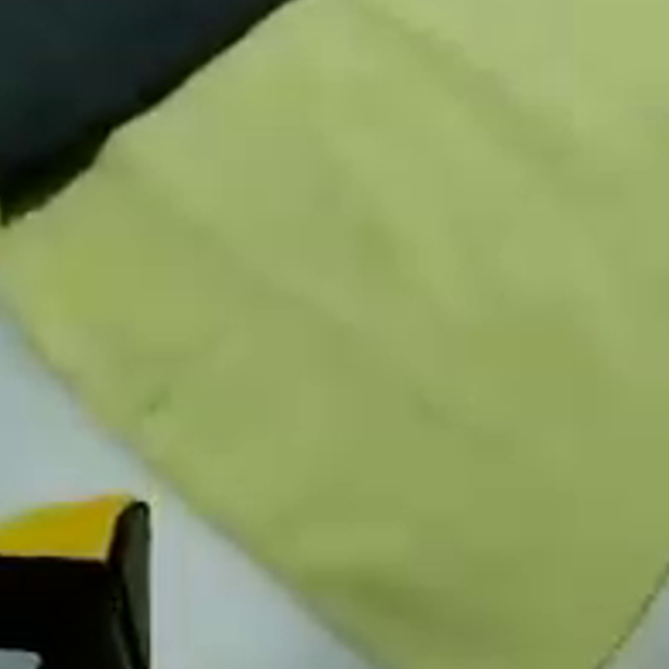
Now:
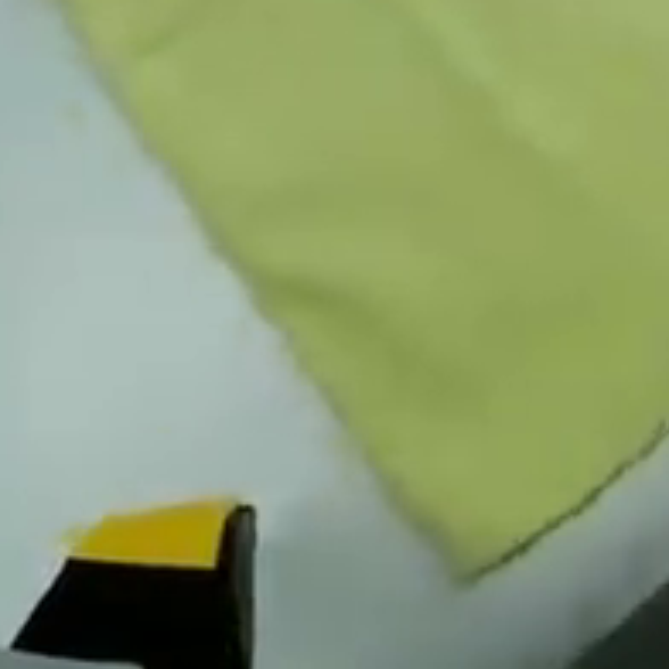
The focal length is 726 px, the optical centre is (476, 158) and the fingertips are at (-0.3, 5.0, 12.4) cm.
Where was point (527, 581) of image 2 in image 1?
out of view
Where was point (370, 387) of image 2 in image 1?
[401, 636]
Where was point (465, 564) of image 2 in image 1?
out of view
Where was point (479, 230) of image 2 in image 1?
[452, 499]
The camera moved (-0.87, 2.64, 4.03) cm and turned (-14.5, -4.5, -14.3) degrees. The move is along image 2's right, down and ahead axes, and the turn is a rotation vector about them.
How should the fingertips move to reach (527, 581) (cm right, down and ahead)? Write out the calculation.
In image 1: out of view, so can't triangulate
Depth by eye ≈ 13.4 cm
Right of the camera ≈ 1.1 cm
Down from the camera ≈ 8.9 cm
Offset = (right, down, depth) − fingertips = (1.1, 8.9, 13.4) − (-0.3, 5.0, 12.4) = (1.4, 3.9, 1.0) cm
Between the fingers? no
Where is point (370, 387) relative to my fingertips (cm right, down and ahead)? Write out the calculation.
In image 1: (401, 636)
Lens distortion: too large to triangulate
Depth by eye ≈ 14.5 cm
Right of the camera ≈ -2.2 cm
Down from the camera ≈ 4.8 cm
Offset = (right, down, depth) − fingertips = (-2.2, 4.8, 14.5) − (-0.3, 5.0, 12.4) = (-1.9, -0.2, 2.1) cm
Between the fingers? no
